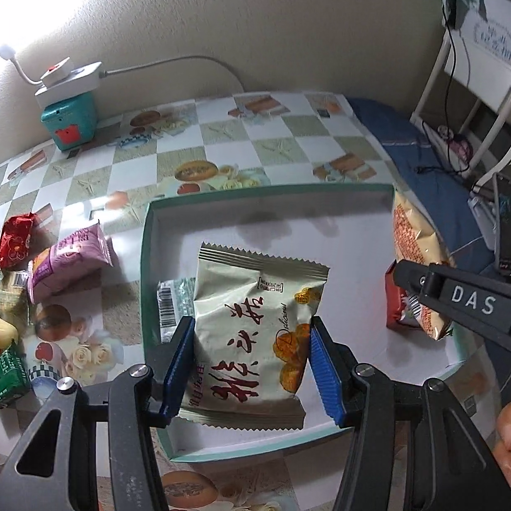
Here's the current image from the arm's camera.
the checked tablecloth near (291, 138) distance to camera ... 34cm
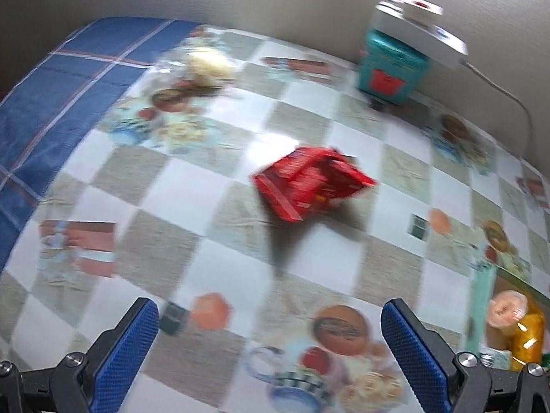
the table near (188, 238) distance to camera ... 22cm
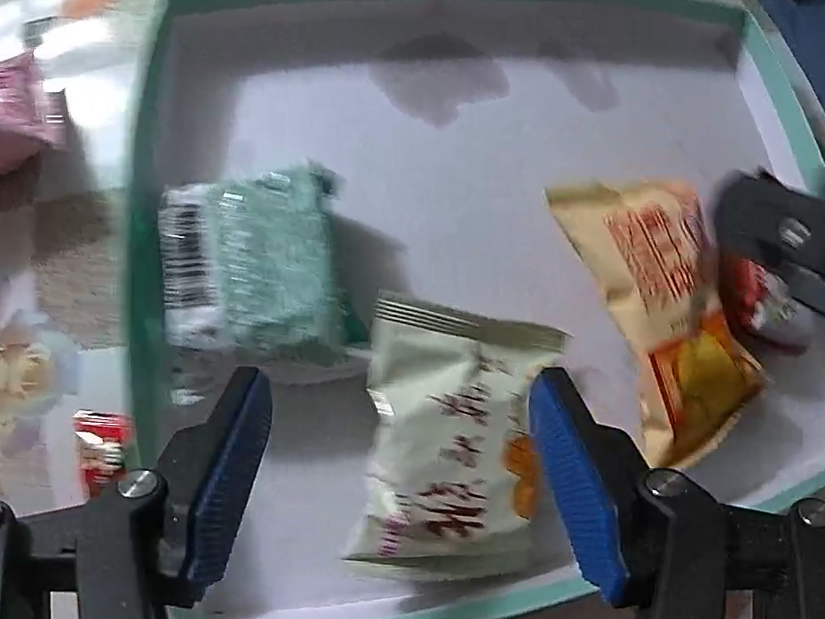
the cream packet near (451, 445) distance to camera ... 15cm
